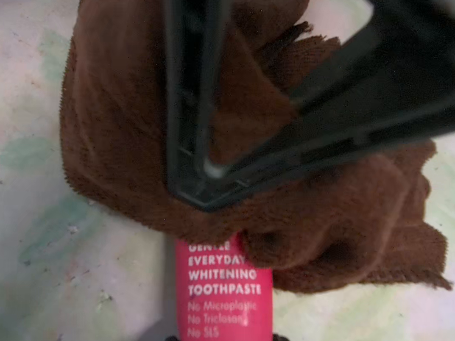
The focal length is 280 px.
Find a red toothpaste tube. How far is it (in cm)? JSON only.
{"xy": [222, 289], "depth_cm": 8.2}
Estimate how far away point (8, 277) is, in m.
0.098
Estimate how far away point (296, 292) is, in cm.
10.1
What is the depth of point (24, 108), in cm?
11.4
